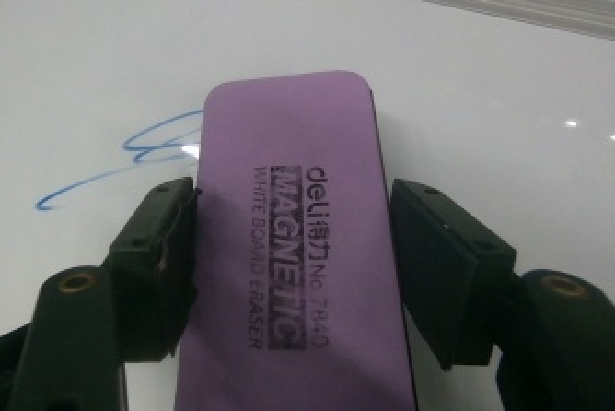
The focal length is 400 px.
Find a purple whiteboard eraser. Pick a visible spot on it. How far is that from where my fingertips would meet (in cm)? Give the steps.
Where the fingertips would meet: at (283, 212), depth: about 11.2 cm
Purple whiteboard eraser: at (293, 347), depth: about 7.7 cm
Ahead = object depth - fingertip depth = 7.7 - 11.2 = -3.5 cm
Right of the fingertips: about -0.1 cm
Down from the fingertips: about 2.4 cm
Distance = sqrt(ahead^2 + right^2 + down^2) = sqrt((-3.5)^2 + (-0.1)^2 + 2.4^2) = 4.2 cm
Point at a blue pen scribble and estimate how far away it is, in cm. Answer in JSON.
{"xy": [142, 144], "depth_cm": 15.6}
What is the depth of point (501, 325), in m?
0.067
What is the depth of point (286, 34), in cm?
17.0
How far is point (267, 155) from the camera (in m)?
0.095
